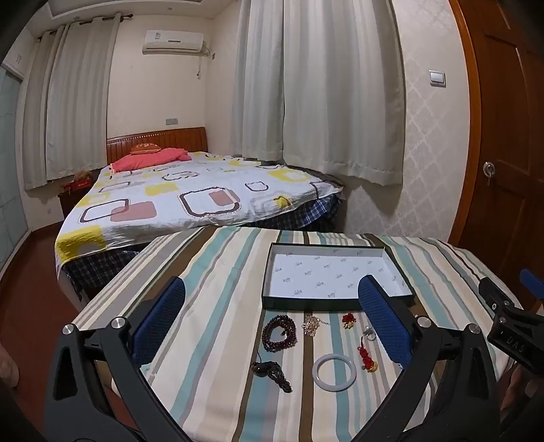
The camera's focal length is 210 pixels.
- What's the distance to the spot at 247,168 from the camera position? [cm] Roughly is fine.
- 151 cm
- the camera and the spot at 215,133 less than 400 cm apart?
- yes
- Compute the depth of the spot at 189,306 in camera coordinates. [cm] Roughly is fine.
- 37 cm
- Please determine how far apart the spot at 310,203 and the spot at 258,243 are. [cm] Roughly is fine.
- 58 cm
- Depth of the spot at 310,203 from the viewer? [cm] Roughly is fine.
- 113 cm
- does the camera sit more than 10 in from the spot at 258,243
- yes
